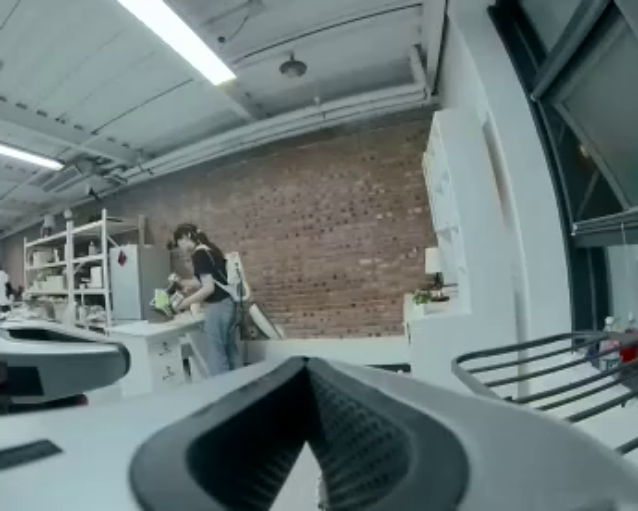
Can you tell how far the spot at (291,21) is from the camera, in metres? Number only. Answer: 1.629
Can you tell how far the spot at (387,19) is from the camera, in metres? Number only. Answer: 1.687
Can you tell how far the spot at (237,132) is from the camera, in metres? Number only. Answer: 2.563
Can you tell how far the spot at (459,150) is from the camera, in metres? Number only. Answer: 1.404
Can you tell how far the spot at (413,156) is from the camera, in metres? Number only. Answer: 2.505
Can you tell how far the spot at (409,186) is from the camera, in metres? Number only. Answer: 2.524
